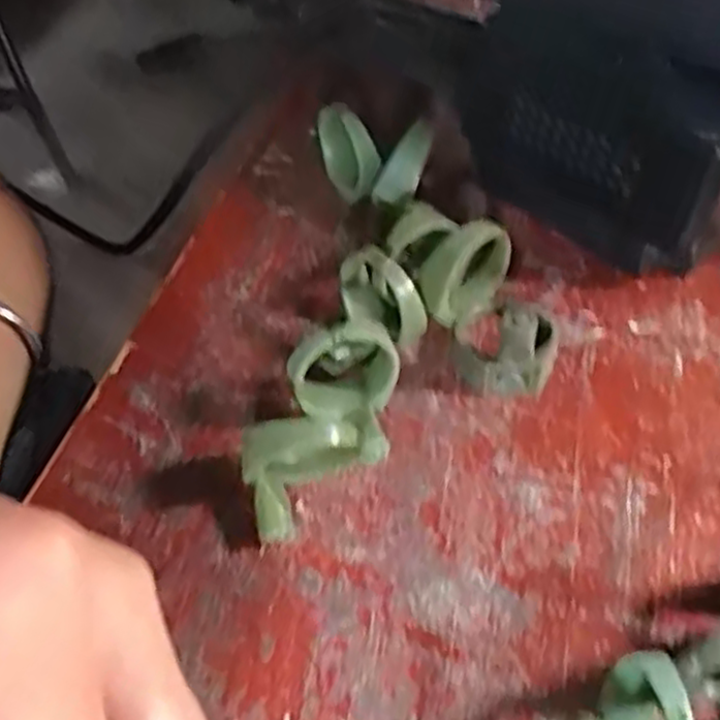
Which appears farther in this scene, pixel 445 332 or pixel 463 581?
pixel 445 332

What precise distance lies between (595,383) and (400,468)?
56mm

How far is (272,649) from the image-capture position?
0.542 ft

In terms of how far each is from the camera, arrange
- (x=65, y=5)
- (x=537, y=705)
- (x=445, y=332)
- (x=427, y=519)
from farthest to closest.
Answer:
1. (x=65, y=5)
2. (x=445, y=332)
3. (x=427, y=519)
4. (x=537, y=705)

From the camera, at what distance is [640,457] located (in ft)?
0.616

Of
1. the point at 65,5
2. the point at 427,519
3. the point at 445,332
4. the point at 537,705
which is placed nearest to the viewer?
the point at 537,705

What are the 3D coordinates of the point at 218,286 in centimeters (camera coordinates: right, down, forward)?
(-4.1, -2.1, 22.5)

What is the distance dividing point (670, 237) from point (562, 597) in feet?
0.337

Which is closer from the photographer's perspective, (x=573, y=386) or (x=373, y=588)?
(x=373, y=588)

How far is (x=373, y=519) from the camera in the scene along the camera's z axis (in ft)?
0.598

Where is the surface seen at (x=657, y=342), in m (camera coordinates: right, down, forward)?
(0.079, -0.005, 0.206)

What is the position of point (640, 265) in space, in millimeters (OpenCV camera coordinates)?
(77, -26, 216)

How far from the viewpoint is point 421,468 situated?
0.620ft

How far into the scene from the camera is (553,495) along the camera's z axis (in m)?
0.183

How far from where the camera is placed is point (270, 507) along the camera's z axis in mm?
175

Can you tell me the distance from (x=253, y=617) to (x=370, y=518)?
35 mm

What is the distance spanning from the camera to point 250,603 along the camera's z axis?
172mm

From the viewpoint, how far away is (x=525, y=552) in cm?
17.6

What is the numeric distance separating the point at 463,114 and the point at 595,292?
7.3cm

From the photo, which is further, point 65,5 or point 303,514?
point 65,5

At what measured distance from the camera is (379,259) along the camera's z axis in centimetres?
19.1

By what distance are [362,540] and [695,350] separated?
100mm
